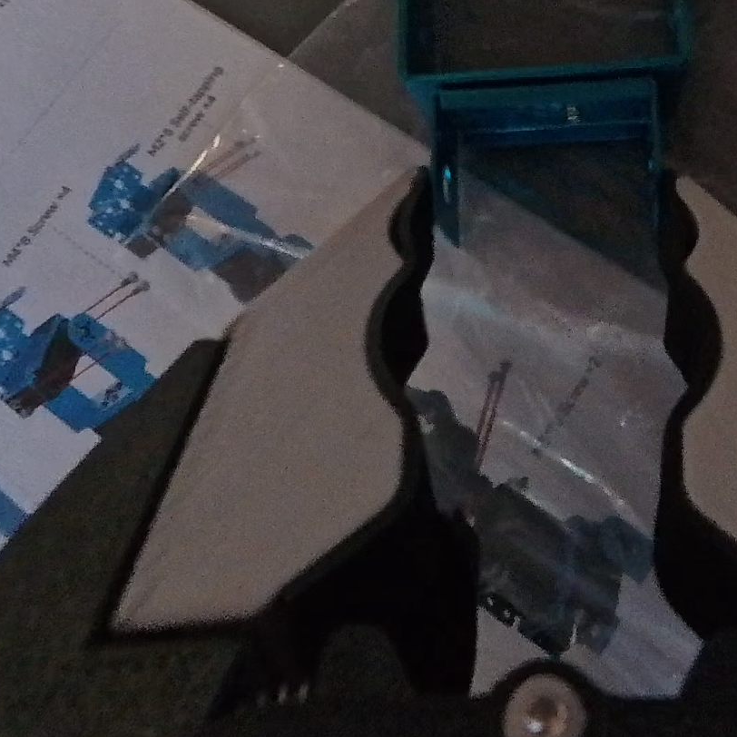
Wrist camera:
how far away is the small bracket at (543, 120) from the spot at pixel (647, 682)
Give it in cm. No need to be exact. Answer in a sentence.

distance from the spot at pixel (647, 682) to the small bracket at (543, 120) is roughly 11 cm

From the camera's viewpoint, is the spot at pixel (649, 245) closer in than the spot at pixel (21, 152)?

yes

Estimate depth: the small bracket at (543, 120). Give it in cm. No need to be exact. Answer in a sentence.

The camera sees the small bracket at (543, 120) at a depth of 14 cm.

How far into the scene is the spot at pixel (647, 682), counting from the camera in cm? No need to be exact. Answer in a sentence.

The distance from the camera to the spot at pixel (647, 682) comes out to 14 cm.

